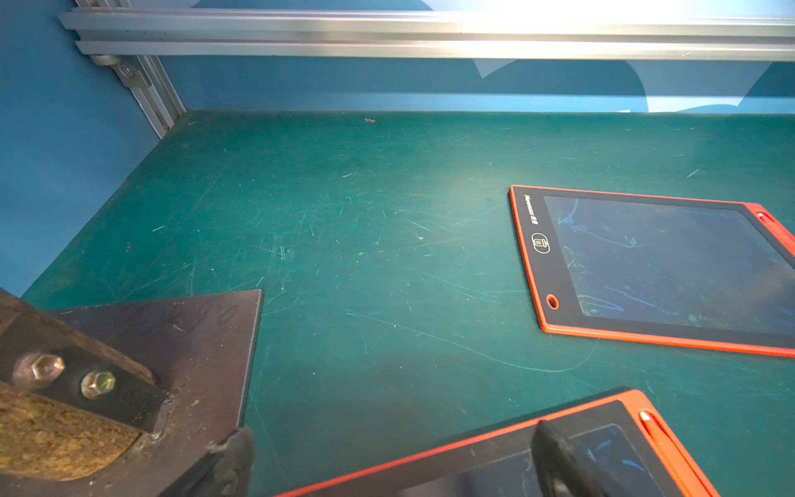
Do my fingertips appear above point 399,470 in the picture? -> yes
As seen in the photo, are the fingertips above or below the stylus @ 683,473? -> above
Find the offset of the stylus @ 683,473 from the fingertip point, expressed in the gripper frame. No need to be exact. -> 14cm right, 5cm down and 1cm forward
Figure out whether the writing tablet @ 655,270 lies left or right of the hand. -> right
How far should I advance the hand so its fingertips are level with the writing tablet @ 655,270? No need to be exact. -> approximately 12cm
